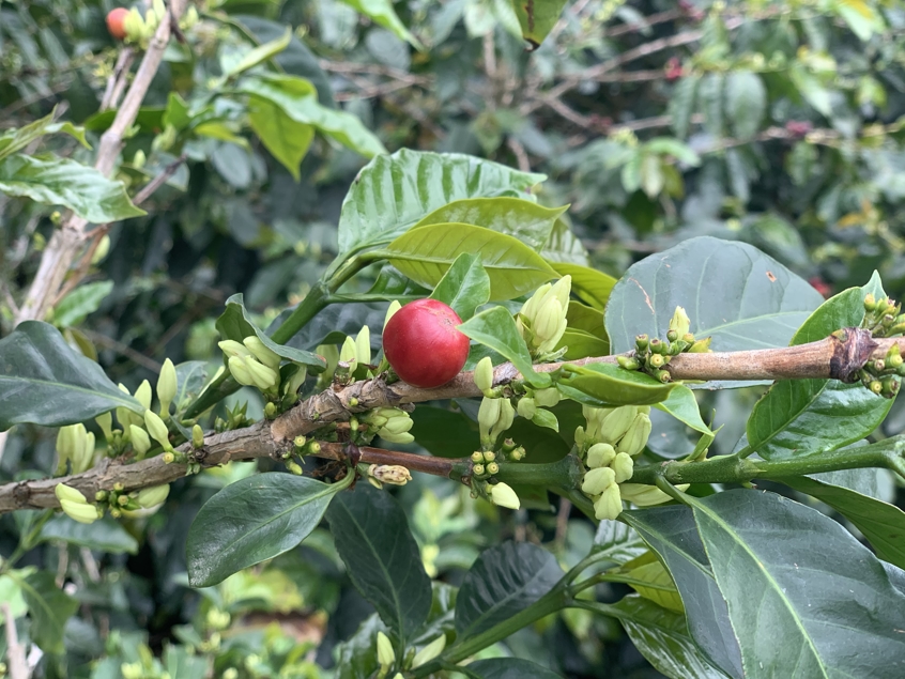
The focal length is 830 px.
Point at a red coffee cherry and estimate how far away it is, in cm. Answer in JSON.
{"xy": [425, 343], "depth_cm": 13.3}
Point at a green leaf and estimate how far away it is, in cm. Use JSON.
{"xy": [711, 298], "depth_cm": 16.9}
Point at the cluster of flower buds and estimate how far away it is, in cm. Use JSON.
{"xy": [611, 452], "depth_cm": 14.1}
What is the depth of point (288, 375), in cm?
16.5
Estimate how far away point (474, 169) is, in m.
0.190
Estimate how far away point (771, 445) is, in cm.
14.1
